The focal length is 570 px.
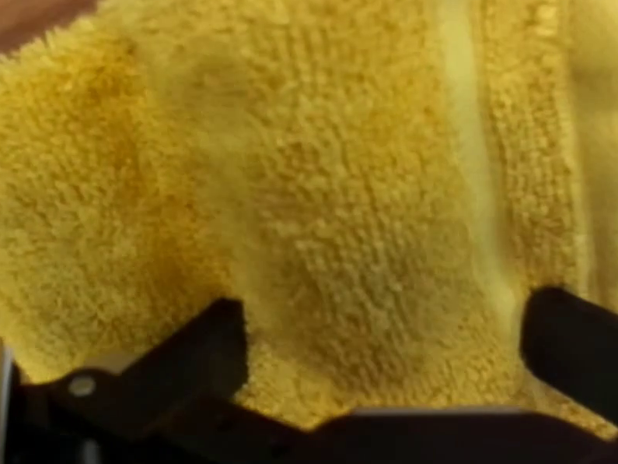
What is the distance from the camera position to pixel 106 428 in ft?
0.29

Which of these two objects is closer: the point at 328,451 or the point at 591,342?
the point at 328,451

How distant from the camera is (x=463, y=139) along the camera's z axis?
0.407 ft

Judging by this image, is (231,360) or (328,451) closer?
(328,451)

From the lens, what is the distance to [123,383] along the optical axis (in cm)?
10.1

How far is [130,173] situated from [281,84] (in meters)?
0.04

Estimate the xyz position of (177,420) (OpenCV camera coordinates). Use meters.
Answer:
(-0.020, 0.028, 0.085)

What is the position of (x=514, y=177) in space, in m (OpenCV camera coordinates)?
(0.046, -0.012, 0.130)

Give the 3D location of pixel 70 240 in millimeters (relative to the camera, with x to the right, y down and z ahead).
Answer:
(-52, 2, 121)

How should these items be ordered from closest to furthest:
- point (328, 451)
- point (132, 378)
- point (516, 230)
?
point (328, 451) < point (132, 378) < point (516, 230)

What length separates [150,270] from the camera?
0.13 meters

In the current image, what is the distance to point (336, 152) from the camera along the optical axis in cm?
11.5

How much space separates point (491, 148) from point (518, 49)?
0.02 meters

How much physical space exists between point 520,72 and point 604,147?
2.5cm

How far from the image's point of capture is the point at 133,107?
0.390 ft

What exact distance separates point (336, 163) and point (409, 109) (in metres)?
0.02

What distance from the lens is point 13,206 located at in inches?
4.55

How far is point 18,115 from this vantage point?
0.366ft

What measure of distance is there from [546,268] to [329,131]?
6.4 cm

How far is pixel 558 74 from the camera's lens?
0.12 meters

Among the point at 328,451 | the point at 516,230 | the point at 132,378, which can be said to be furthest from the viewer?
the point at 516,230
